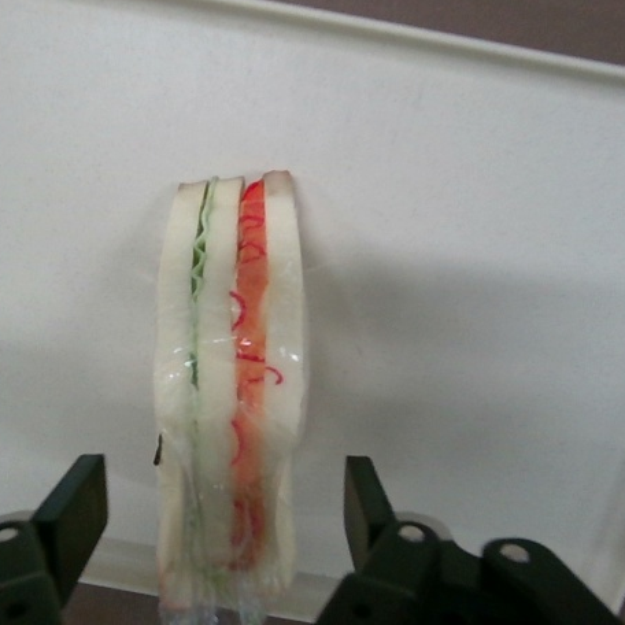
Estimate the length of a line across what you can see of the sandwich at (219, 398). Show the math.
Physical size ≈ 4.8 cm
Opposite edges: (154, 398), (306, 398)
Size in the image = 306 − 154 = 152 px
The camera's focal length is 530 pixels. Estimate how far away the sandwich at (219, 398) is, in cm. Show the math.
Distance = focal length × physical size ÷ size in the image = 530 × 4.8 ÷ 152 = 16.7 cm
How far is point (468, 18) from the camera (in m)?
0.20
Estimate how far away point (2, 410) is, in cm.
24.8
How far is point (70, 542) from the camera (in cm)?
12.5
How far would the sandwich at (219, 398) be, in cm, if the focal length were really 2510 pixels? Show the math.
Distance = focal length × physical size ÷ size in the image = 2510 × 4.8 ÷ 152 = 79.3 cm
